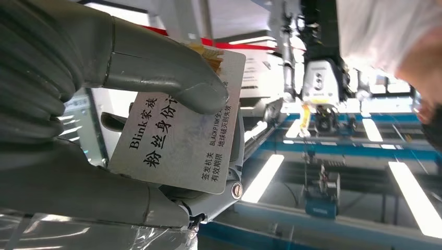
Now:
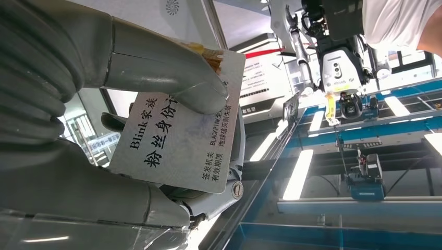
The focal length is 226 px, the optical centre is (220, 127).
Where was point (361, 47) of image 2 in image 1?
[347, 63]
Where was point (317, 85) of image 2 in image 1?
[297, 92]
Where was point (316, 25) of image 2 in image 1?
[308, 30]
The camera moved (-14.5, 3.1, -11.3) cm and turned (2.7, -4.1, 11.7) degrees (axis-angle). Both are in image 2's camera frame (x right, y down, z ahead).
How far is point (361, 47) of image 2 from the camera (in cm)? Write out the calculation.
In image 1: (347, 63)
Lens distortion: small
Without the rotation = (347, 63) rotated by (-2.7, 4.1, -11.7) degrees = (352, 45)
Disparity in x = 352 - 361 = -9 px, too small to triangulate
Depth ≈ 190.9 cm
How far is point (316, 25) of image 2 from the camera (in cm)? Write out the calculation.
In image 1: (308, 30)
Lens distortion: small
Without the rotation = (308, 30) rotated by (-2.7, 4.1, -11.7) degrees = (304, 22)
Disparity in x = 304 - 316 = -12 px
Pixels from centre = 304 - 220 = 84 px
Depth = (focal length · move right - pixels from centre · move ahead) / disparity = (226 · (-14.5) - 84 · (-11.3)) / (-12) = (-3277 - (-949.2)) / (-12) = -2327.8 / (-12) = 194.0 cm
